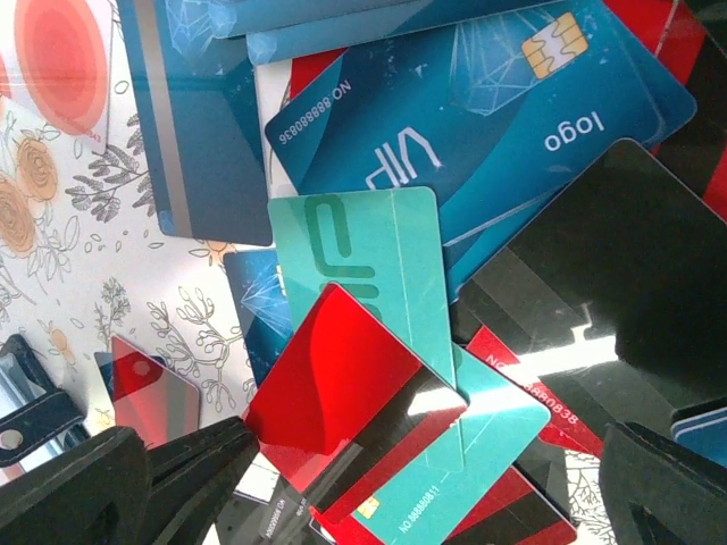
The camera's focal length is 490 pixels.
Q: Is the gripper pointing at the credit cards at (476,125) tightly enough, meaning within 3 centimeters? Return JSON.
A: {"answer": false}
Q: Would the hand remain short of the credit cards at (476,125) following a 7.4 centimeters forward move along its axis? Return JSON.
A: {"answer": false}
